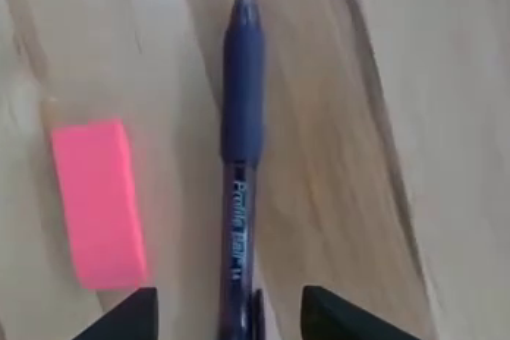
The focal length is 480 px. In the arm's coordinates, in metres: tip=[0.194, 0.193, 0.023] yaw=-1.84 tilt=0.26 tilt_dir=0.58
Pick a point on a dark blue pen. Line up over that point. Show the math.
Dark blue pen: at (236, 224)
Where the gripper would land: (248, 271)
Error right in the picture ≈ -0.004 m
Error up in the picture ≈ 0.013 m
Picture right, in the arm's axes = (cos(yaw), sin(yaw)) = (cos(-1.84), sin(-1.84)) = (-0.266, -0.964)
Picture up, in the arm's axes = (-sin(yaw), cos(yaw)) = (0.964, -0.266)
Move = error right * picture right + error up * picture up = -0.004 * (-0.266, -0.964) + 0.013 * (0.964, -0.266) = (0.014, 0.000) m
Goal = tip + move = (0.194, 0.193) + (0.014, 0.000) = (0.208, 0.193) m
Distance to move = sqrt(0.014^2 + 0.000^2) = 0.014 m
Lined up before the move (within 0.02 m)? 0.014 < 0.02, so yes
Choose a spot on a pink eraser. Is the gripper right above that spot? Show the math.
Pink eraser: at (100, 201)
Where the gripper would land: (248, 271)
Error right in the picture ≈ -0.043 m
Error up in the picture ≈ 0.019 m
Picture right, in the arm's axes = (cos(yaw), sin(yaw)) = (cos(-1.84), sin(-1.84)) = (-0.266, -0.964)
Picture up, in the arm's axes = (-sin(yaw), cos(yaw)) = (0.964, -0.266)
Move = error right * picture right + error up * picture up = -0.043 * (-0.266, -0.964) + 0.019 * (0.964, -0.266) = (0.030, 0.036) m
Goal = tip + move = (0.194, 0.193) + (0.030, 0.036) = (0.224, 0.229) m
Distance to move = sqrt(0.030^2 + 0.036^2) = 0.047 m
Lined up (within 0.02 m)? 0.047 >= 0.02, so no
